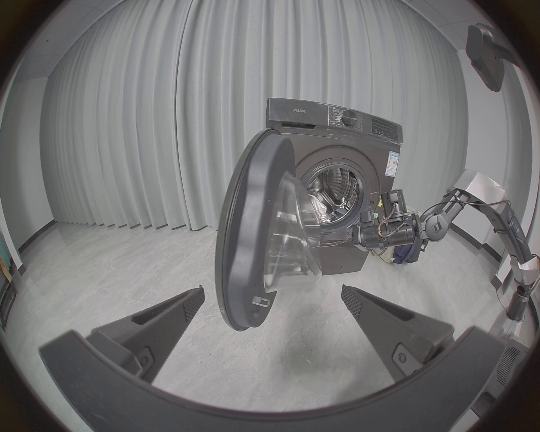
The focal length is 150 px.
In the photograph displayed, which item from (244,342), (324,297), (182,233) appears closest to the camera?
(244,342)

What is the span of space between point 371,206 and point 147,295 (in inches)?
48.66

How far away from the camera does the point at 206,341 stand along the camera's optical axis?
1.472 ft

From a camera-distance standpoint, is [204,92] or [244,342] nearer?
[244,342]

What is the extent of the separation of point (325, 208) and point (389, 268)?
64.0cm

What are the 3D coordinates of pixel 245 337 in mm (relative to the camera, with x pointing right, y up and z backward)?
(-98, -499, -486)

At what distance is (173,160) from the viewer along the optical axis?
3.111 ft

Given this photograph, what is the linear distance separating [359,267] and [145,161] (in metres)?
1.70

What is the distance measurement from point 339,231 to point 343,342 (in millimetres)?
501

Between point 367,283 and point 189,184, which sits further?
point 189,184

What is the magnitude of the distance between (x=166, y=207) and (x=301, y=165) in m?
1.13

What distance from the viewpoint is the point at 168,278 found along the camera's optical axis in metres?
0.72

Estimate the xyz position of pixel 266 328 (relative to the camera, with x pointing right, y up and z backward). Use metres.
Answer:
(-0.012, -0.482, -0.527)

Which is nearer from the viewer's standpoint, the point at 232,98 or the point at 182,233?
the point at 232,98

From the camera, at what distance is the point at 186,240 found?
1.07m

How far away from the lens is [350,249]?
2.305ft

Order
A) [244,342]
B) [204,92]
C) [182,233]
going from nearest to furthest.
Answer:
[244,342]
[204,92]
[182,233]

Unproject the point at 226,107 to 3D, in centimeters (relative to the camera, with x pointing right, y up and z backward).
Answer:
(-28.7, 72.0, -81.1)

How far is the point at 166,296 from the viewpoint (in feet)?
2.01

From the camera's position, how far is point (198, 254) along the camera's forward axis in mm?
938

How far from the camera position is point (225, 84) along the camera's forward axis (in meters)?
0.74

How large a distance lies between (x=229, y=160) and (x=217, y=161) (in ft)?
0.34

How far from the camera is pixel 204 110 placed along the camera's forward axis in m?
0.79
